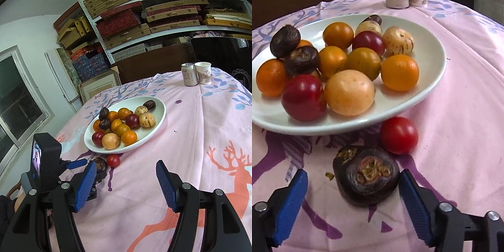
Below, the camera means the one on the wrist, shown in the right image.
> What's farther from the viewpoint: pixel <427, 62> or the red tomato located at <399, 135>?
pixel <427, 62>
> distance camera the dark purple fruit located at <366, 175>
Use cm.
10.9 centimetres
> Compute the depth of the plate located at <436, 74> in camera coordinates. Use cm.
15.1 centimetres
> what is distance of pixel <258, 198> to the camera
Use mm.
113 millimetres
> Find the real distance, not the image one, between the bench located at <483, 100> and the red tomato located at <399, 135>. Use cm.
12.3 centimetres
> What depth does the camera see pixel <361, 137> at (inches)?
6.0 inches
